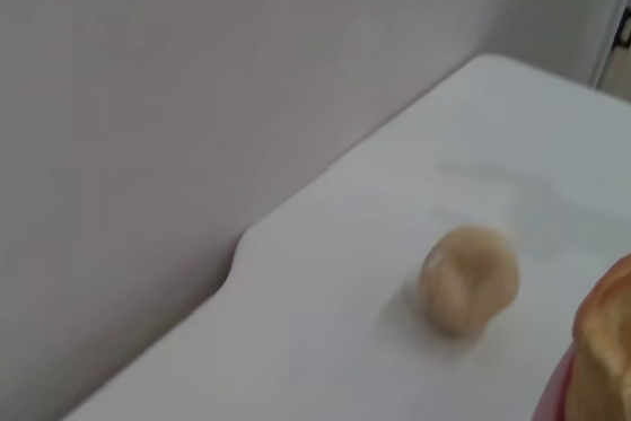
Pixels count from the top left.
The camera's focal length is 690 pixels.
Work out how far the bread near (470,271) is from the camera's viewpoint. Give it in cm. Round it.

40 cm

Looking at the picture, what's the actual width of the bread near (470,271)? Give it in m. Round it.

0.06 m

